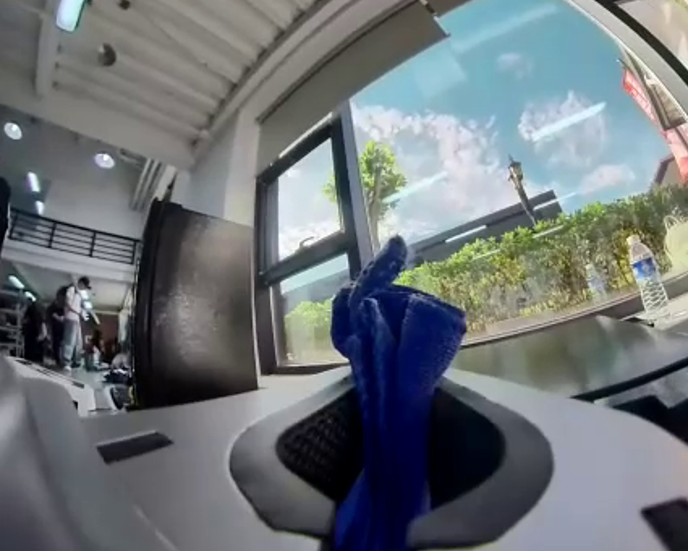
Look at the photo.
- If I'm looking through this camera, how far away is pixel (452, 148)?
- 1046 millimeters
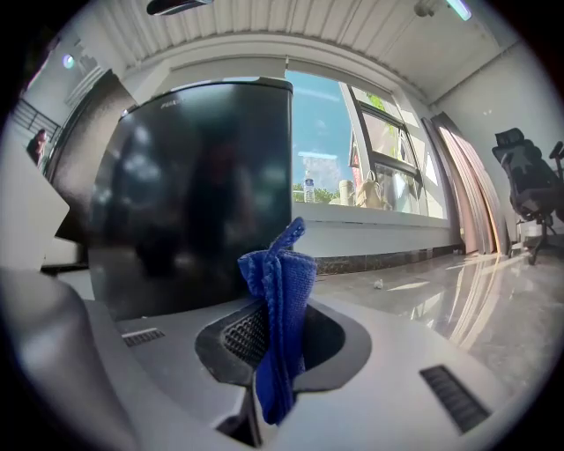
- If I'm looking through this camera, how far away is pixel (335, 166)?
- 1292 millimeters
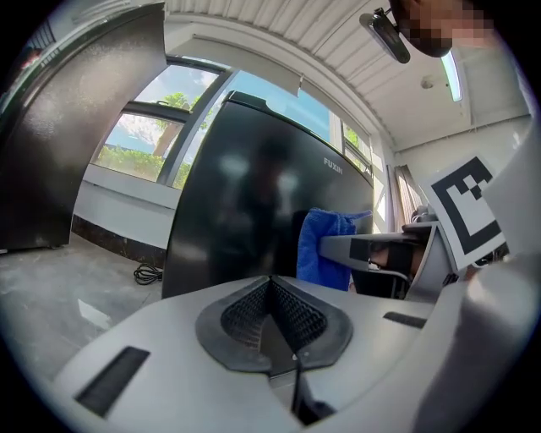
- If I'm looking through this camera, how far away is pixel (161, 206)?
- 511 millimeters
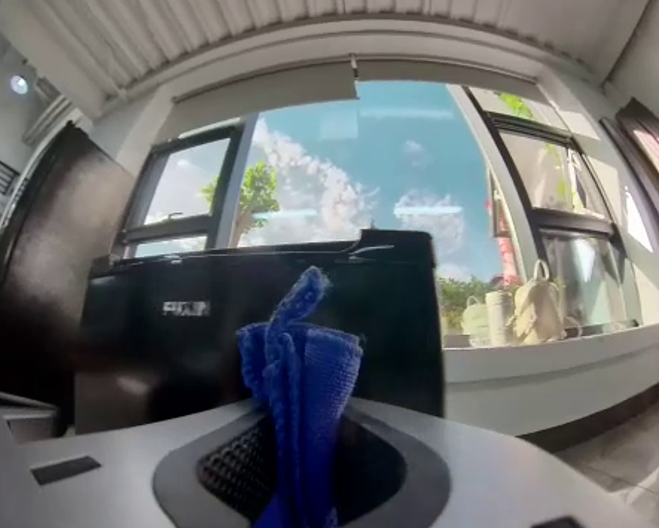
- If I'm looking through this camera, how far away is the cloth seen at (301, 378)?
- 81 millimeters
